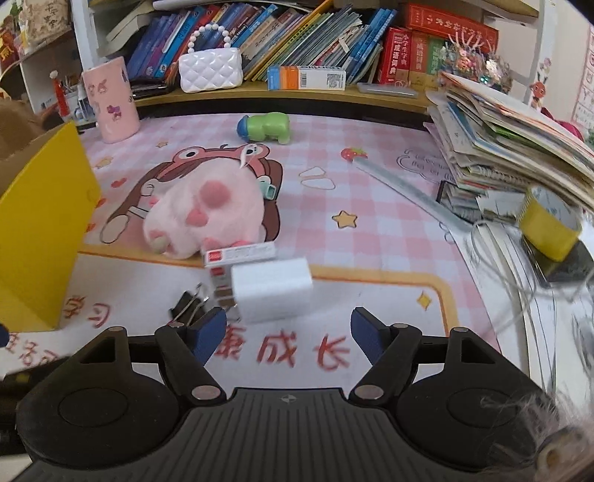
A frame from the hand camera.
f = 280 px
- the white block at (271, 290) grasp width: 0.05 m
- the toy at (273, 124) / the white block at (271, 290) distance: 0.28 m
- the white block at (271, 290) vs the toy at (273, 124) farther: The toy
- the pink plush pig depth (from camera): 0.20 m
